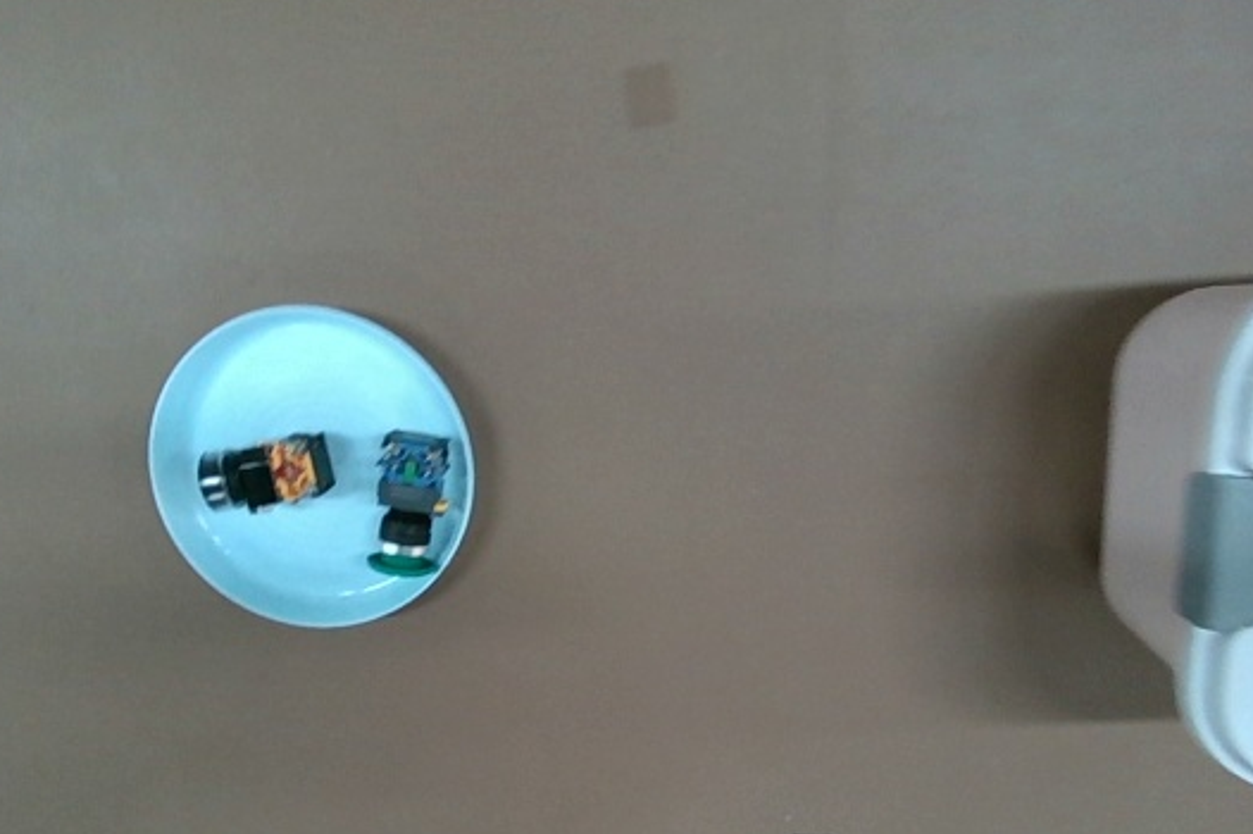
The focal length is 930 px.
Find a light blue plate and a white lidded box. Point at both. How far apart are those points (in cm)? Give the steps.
Light blue plate: pixel (291, 365), depth ≈ 51.7 cm
White lidded box: pixel (1249, 551), depth ≈ 36.6 cm
Gap in the image plane ≈ 44.0 cm
Depth gap = 51.7 − 36.6 = 15.1 cm
Distance = √(gap in the image plane² + depth gap²) = √(44.0² + 15.1²) = 46.5 cm
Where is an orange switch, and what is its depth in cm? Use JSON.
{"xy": [270, 475], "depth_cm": 50.8}
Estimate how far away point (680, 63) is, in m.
0.470
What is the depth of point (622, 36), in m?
0.468
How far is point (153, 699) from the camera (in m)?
0.580
